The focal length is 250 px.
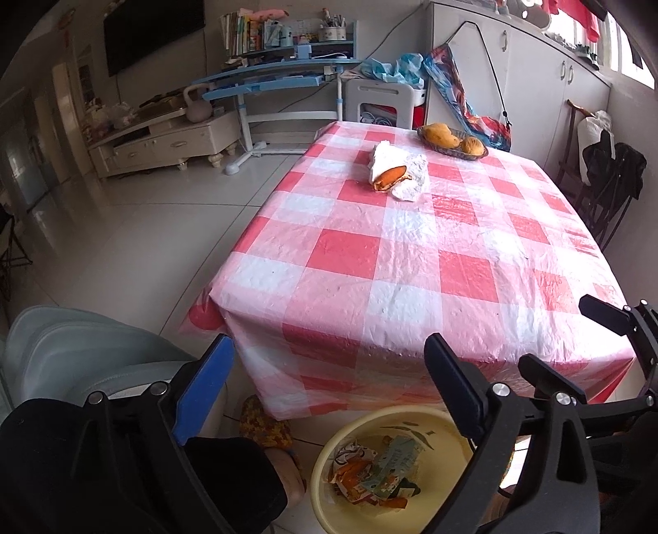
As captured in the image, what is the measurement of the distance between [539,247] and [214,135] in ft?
5.108

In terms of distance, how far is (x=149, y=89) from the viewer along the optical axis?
1.290 meters

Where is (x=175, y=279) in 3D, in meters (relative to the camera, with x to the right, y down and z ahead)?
(-0.540, 0.047, 0.787)

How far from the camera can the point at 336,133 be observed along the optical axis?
44.1 centimetres

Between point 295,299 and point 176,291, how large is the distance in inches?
29.44

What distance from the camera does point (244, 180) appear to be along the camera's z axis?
1.240m

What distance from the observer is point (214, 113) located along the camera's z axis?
125.8 cm

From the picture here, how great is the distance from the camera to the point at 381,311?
17.9cm

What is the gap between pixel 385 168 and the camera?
30.2 centimetres

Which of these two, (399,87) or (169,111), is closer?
(399,87)

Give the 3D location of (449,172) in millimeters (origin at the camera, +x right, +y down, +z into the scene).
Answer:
(191, -148, 345)

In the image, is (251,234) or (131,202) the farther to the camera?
(131,202)

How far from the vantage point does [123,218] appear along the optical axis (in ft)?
3.660

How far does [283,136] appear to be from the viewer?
1520 millimetres

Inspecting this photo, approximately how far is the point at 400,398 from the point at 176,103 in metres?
1.778

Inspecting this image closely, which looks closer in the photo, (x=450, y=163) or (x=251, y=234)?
(x=251, y=234)

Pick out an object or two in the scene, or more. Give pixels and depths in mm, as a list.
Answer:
- white plastic bag (384, 157): 315 mm
- table (411, 263): 213 mm
- round pale yellow plastic basin (325, 464): 233 mm

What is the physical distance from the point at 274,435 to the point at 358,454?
16.1cm
